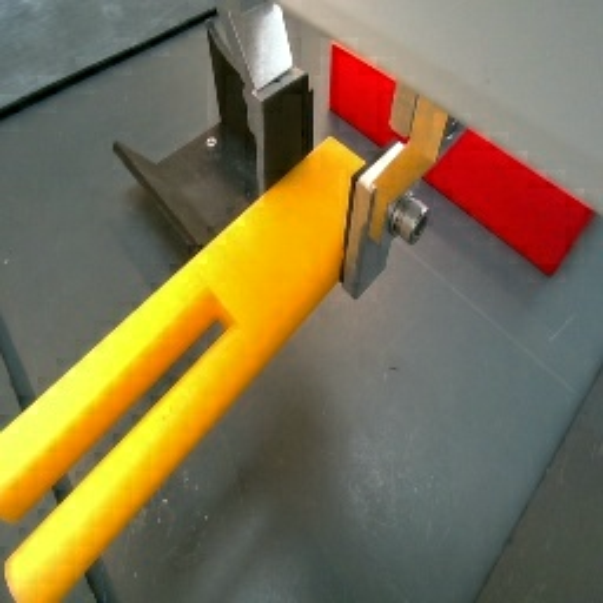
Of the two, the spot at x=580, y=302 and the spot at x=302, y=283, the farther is the spot at x=580, y=302.
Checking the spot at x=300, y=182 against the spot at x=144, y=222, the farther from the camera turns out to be the spot at x=144, y=222.
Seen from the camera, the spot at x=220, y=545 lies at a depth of 188 mm.
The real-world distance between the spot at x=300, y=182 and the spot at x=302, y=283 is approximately 36 mm.
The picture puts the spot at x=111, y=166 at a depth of 335 mm.
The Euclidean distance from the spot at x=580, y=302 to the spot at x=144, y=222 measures 327 mm.
